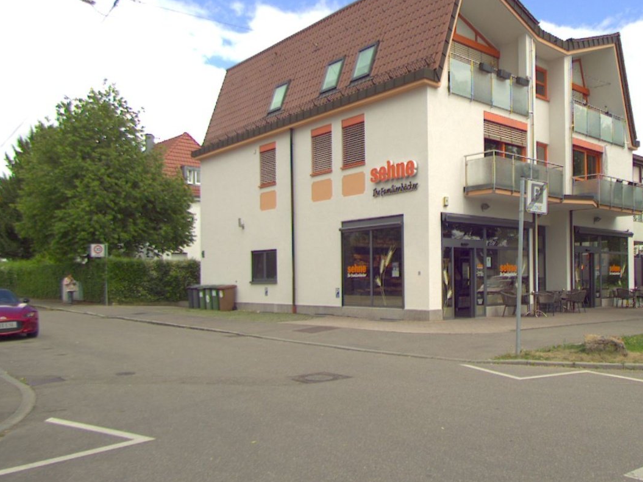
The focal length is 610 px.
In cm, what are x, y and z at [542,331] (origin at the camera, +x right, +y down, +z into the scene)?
(514, 203, 1356)

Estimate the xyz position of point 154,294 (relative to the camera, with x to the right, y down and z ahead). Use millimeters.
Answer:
(-8333, 2611, 31550)

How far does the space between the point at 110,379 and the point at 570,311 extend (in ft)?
51.7

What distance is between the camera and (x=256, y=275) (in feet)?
82.3

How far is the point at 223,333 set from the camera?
16.4 metres

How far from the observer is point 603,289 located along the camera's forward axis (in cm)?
2317

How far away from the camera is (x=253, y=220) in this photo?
25096 millimetres

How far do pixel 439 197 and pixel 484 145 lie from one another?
2.75 m

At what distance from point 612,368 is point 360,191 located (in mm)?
11609

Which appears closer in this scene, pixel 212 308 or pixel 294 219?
pixel 294 219

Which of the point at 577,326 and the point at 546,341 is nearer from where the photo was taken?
the point at 546,341

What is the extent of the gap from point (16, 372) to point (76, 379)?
1668 millimetres

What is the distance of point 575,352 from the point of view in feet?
33.1

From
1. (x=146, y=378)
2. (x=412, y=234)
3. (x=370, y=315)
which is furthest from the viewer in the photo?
(x=370, y=315)

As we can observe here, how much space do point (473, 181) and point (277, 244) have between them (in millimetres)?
8596

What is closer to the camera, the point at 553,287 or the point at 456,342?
the point at 456,342

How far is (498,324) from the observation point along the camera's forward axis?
15.3 meters

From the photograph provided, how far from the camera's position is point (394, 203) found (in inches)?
726

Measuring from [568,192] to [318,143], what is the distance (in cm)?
881

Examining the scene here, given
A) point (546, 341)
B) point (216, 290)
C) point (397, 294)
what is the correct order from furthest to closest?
point (216, 290) > point (397, 294) > point (546, 341)

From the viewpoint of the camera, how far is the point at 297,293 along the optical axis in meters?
22.5

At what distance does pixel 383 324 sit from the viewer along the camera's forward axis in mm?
16201

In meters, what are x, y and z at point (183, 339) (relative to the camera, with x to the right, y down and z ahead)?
(-3.27, 2.28, 14.87)
